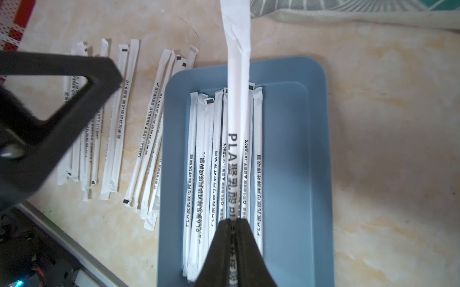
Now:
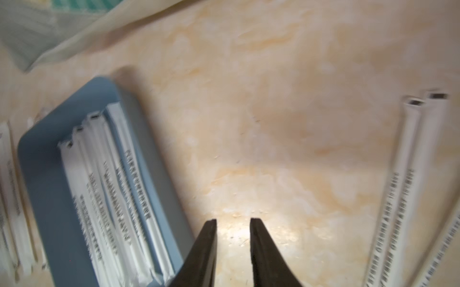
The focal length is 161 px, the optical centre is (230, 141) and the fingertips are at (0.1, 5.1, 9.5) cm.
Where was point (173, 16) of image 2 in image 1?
[393, 29]
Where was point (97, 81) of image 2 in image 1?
[299, 60]
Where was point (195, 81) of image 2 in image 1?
[390, 110]
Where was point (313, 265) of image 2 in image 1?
out of view
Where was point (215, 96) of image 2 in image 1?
[409, 140]
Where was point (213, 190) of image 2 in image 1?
[360, 233]
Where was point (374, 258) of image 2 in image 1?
out of view
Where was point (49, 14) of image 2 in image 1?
out of view
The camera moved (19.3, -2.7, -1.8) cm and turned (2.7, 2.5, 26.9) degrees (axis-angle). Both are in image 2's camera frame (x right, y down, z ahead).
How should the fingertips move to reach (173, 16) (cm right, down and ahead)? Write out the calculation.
Match in image 1: (393, 29)
Lens distortion: small
Corrected for the turn = (393, 29) rotated by (-2.7, -2.5, -26.9) degrees = (313, -12)
Disparity in x = 313 - 173 = 140 px
Pixels from centre = 313 - 230 = 83 px
Depth = (focal length × move right - pixels from centre × move ahead) / disparity = (161 × 19.3 - 83 × (-1.8)) / 140 = (3107.3 - (-149.4)) / 140 = 3256.7 / 140 = 23.3 cm
Right of the camera ≈ -8.3 cm
Down from the camera ≈ -16.9 cm
Offset = (right, down, depth) - fingertips = (-8.3, -16.9, 23.3) - (0.1, 5.1, 9.5) = (-8.4, -22.0, 13.8) cm
Between the fingers? no
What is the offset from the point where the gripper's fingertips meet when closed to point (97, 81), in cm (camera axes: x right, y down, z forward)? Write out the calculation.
Match in image 1: (299, 60)
Lens distortion: small
Corrected for the turn = (299, 60) rotated by (-2.7, -2.5, -26.9) degrees = (249, 50)
Disparity in x = 249 - 97 = 152 px
Pixels from centre = 249 - 230 = 19 px
Depth = (focal length × move right - pixels from centre × move ahead) / disparity = (161 × 19.3 - 19 × (-1.8)) / 152 = (3107.3 - (-34.2)) / 152 = 3141.5 / 152 = 20.7 cm
Right of the camera ≈ -17.2 cm
Down from the camera ≈ -7.2 cm
Offset = (right, down, depth) - fingertips = (-17.2, -7.2, 20.7) - (0.1, 5.1, 9.5) = (-17.3, -12.3, 11.2) cm
Between the fingers? no
